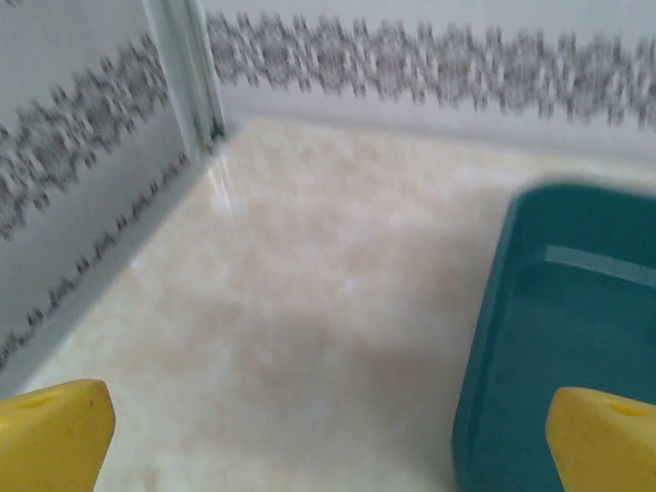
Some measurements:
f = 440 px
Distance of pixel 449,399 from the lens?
Around 257mm.
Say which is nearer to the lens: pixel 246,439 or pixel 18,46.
Pretty sure it's pixel 246,439.
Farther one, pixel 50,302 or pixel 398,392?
Pixel 50,302 is further away.
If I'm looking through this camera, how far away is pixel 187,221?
I'd say 378mm.
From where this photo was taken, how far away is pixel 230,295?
I'd estimate 319mm.
